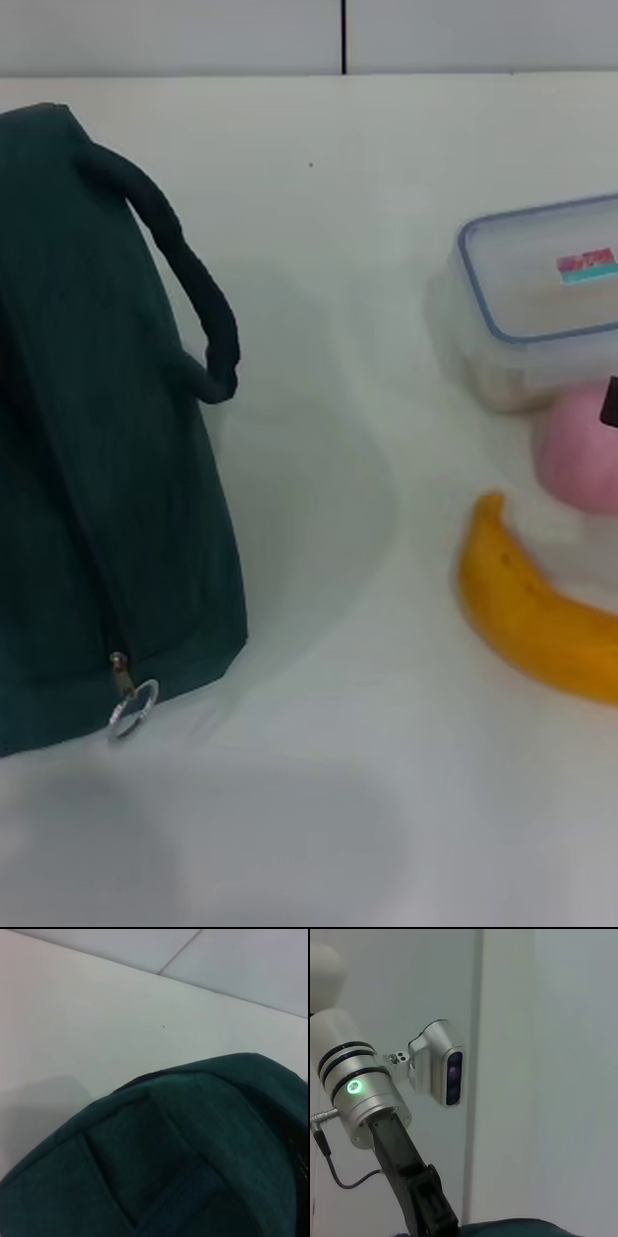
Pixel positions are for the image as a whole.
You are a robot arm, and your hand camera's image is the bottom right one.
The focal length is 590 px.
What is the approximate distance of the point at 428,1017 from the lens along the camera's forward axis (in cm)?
149.1

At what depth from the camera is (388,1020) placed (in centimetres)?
148.0

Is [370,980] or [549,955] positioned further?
[370,980]

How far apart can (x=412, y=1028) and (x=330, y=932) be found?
0.300m

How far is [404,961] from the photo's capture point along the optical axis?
1476 mm

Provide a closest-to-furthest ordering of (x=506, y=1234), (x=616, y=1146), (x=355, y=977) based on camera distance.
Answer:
(x=506, y=1234)
(x=616, y=1146)
(x=355, y=977)

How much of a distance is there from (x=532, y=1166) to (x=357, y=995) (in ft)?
2.152

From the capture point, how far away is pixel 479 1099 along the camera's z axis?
1.446 metres

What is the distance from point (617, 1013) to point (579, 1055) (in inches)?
4.57

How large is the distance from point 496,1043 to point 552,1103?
369 millimetres

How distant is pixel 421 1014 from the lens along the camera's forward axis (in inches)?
58.62

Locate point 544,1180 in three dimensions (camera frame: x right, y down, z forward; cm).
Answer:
(14.1, 17.0, 103.9)

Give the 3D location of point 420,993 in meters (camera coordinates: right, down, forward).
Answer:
(-0.108, -0.223, 1.486)

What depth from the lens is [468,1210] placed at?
4.879 feet

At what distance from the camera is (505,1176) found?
125.2 cm

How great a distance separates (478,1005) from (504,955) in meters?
0.188

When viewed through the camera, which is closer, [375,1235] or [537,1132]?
[537,1132]

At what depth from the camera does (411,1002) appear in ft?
4.870

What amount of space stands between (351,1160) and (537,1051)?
2.037 ft

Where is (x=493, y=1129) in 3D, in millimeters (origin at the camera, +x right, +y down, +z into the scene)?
(67, 104, 1342)

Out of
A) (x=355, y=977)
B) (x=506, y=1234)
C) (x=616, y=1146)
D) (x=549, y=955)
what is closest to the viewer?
(x=506, y=1234)

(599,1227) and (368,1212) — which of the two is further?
(368,1212)

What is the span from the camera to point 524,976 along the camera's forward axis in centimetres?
120.6
